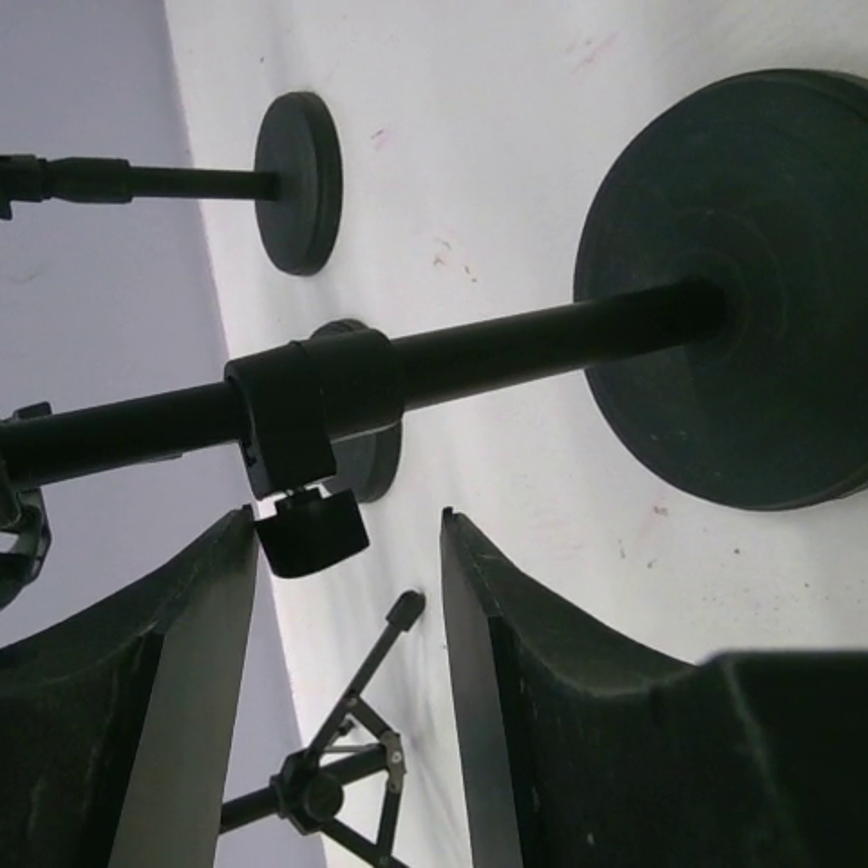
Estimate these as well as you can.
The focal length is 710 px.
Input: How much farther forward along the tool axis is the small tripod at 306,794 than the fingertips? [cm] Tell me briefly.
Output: Close to 1.3 cm.
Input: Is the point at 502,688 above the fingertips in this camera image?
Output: No.
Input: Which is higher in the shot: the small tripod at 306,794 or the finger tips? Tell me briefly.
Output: The finger tips are higher in the shot.
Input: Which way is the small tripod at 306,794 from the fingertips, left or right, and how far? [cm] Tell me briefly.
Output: 3.2 cm to the left, approximately.
